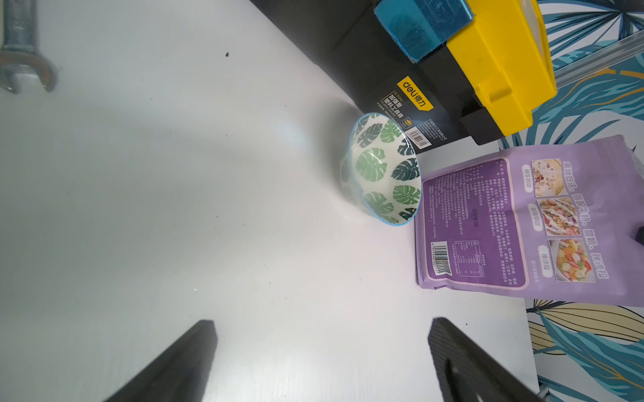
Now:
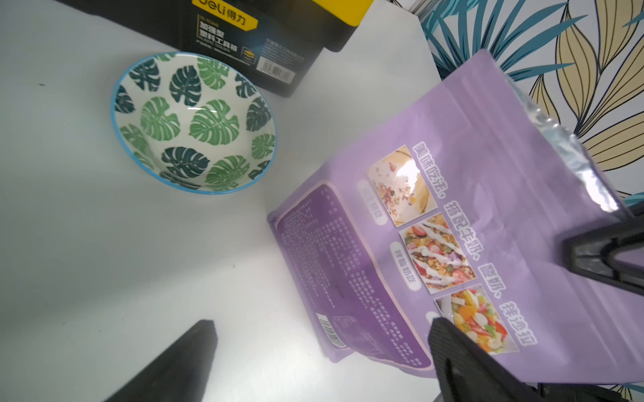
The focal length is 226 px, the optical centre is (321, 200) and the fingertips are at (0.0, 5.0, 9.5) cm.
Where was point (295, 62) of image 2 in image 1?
[438, 138]
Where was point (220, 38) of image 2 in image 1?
[396, 107]
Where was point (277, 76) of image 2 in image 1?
[415, 141]
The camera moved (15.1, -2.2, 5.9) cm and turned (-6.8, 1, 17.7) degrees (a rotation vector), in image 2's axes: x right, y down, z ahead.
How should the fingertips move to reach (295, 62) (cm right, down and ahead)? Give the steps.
Same point in image 1: (438, 138)
Lens distortion: small
With the camera's turn undone = (438, 138) rotated by (6.8, -1, -17.7) degrees = (409, 75)
Parallax in x = 409 − 295 = 114 px
Pixels from centre = 409 − 321 = 88 px
Depth = (focal length × move right − pixels from centre × move ahead) ÷ parallax = (226 × 15.1 − 88 × 5.9) ÷ 114 = (3412.6 − 519.2) ÷ 114 = 2893.4 ÷ 114 = 25.4 cm
Right of the camera ≈ -2.9 cm
Down from the camera ≈ -14.5 cm
From the fingertips = (right, down, depth) − fingertips = (-2.9, -14.5, 25.4) − (0.0, 5.0, 9.5) = (-2.9, -19.5, 15.9) cm
Between the fingers? no
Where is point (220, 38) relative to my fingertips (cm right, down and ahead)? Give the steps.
Same point in image 1: (396, 107)
Lens distortion: small
With the camera's turn undone = (396, 107) rotated by (6.8, -1, -17.7) degrees = (358, 55)
Parallax in x = 358 − 220 = 138 px
Pixels from centre = 358 − 321 = 37 px
Depth = (focal length × move right − pixels from centre × move ahead) ÷ parallax = (226 × 15.1 − 37 × 5.9) ÷ 138 = (3412.6 − 218.3) ÷ 138 = 3194.3 ÷ 138 = 23.1 cm
Right of the camera ≈ -10.3 cm
Down from the camera ≈ -15.5 cm
From the fingertips = (right, down, depth) − fingertips = (-10.3, -15.5, 23.1) − (0.0, 5.0, 9.5) = (-10.3, -20.5, 13.6) cm
Between the fingers? no
